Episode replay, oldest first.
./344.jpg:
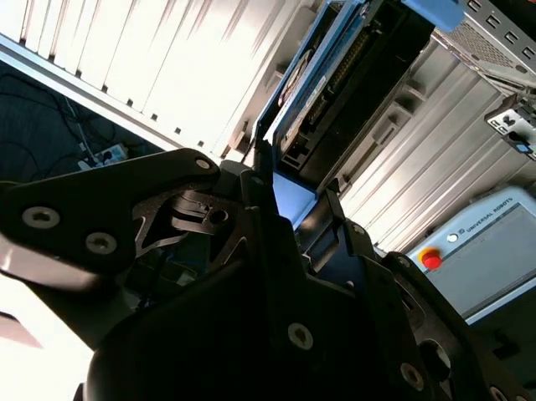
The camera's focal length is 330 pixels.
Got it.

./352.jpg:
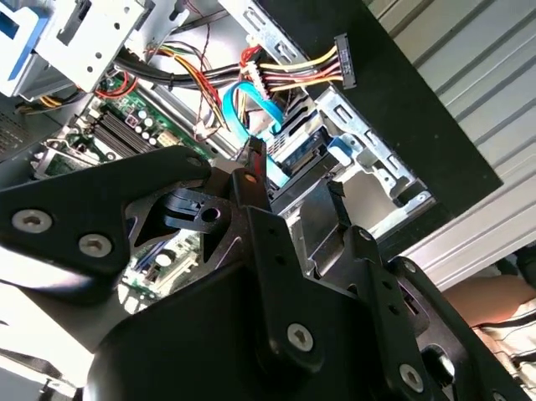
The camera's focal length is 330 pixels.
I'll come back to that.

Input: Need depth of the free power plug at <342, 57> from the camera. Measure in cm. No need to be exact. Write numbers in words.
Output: Fifteen centimetres.
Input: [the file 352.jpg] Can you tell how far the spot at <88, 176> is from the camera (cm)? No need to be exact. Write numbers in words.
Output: Eight centimetres.
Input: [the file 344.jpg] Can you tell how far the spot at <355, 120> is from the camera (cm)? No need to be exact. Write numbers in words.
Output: Twelve centimetres.
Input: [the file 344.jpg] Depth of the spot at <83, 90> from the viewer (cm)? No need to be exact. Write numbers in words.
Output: Forty-nine centimetres.
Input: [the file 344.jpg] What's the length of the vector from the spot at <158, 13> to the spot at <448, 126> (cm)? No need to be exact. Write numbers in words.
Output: Forty-three centimetres.
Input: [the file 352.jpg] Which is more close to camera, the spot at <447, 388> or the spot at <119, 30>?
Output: The spot at <447, 388>.
